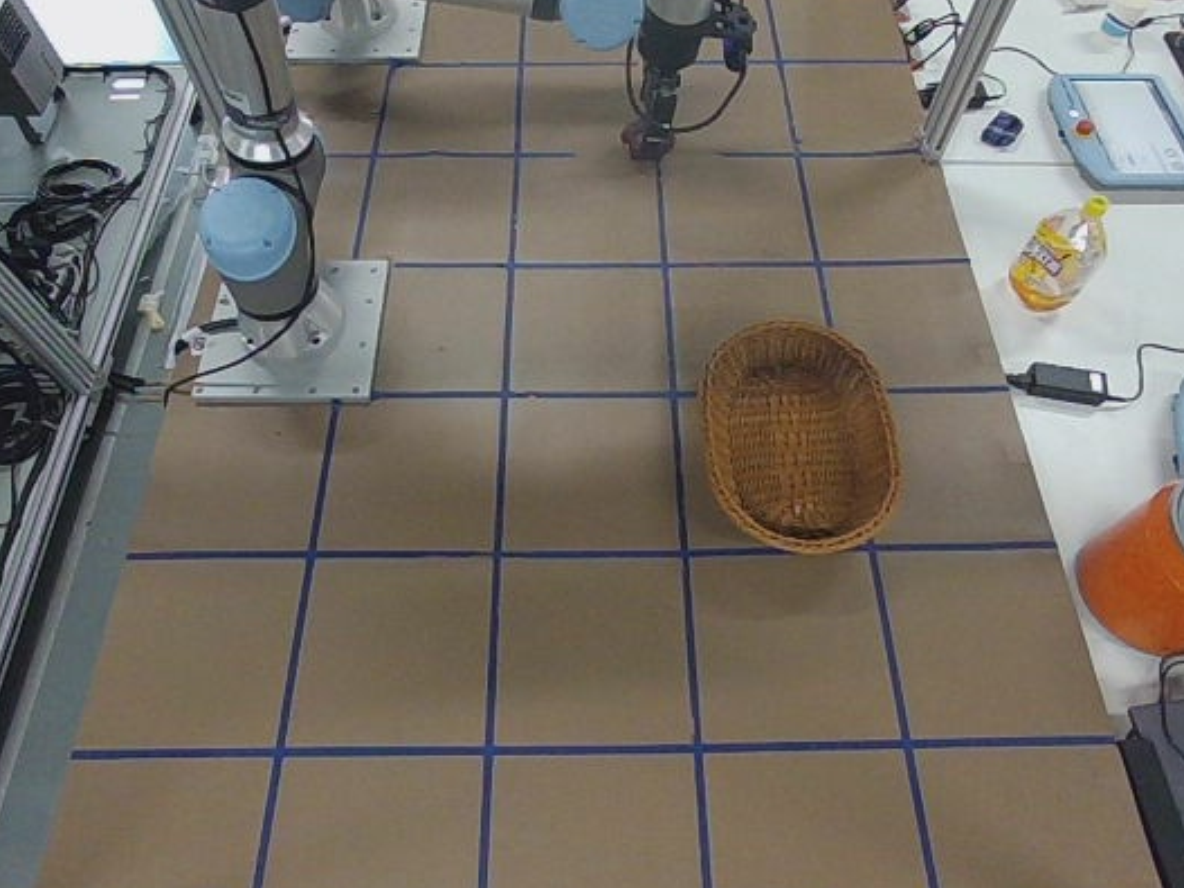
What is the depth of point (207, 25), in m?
0.923
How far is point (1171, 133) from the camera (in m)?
1.504
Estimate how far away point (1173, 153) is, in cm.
147.3
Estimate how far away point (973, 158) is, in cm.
151.6
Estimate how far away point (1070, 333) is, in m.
1.326
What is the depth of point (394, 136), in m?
1.444
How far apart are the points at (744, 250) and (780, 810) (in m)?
0.810
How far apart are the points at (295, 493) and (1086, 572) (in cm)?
105.5
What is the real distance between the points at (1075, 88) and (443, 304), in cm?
126.5
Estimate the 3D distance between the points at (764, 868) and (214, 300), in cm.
107.3
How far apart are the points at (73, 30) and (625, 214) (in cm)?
257.4
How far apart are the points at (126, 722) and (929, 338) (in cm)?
117.2
